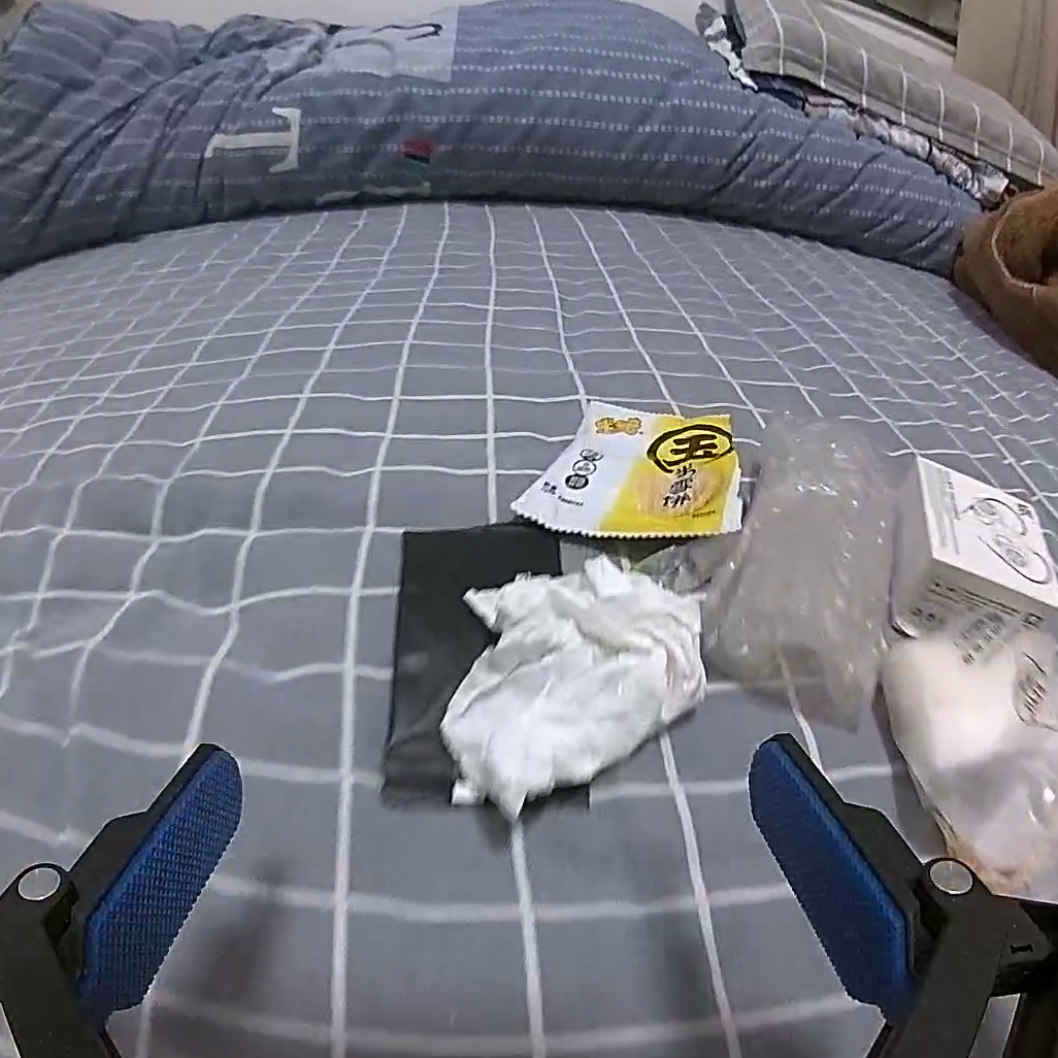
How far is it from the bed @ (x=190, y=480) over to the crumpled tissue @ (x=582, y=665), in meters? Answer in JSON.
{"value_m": 0.197}
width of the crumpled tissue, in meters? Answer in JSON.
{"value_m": 0.077}
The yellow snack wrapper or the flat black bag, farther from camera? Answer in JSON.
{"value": "yellow snack wrapper"}
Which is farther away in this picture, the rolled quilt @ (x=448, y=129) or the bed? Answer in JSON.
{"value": "rolled quilt"}
